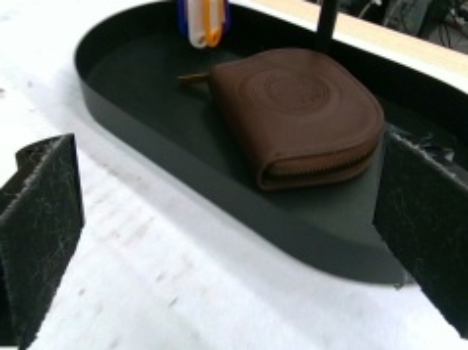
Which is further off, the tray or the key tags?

the key tags

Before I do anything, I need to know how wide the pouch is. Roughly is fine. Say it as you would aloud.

eighty-seven millimetres

